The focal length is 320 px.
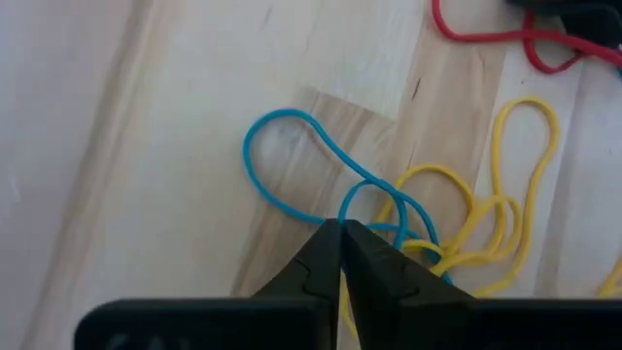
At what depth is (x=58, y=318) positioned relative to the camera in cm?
9.7

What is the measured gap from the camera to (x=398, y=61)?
4.99 inches

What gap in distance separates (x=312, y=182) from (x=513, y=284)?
0.344ft

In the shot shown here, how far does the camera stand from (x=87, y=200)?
0.10 m

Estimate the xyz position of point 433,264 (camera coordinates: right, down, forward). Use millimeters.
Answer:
(50, 36, 130)

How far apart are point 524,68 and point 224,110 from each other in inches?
5.27

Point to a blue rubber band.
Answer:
(291, 166)

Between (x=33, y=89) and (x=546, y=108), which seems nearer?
(x=33, y=89)

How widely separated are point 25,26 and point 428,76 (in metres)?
0.14

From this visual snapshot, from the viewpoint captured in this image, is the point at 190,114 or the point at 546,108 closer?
the point at 190,114

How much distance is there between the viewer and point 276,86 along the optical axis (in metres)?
0.11

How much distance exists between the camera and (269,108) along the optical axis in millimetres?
114

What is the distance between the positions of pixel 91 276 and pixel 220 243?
41 mm

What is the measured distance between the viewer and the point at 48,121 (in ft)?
0.32

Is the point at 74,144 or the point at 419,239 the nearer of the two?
the point at 74,144

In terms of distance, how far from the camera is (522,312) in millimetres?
35

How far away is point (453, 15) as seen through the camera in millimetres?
133

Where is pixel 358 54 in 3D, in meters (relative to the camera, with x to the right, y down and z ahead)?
(0.017, -0.048, 0.122)
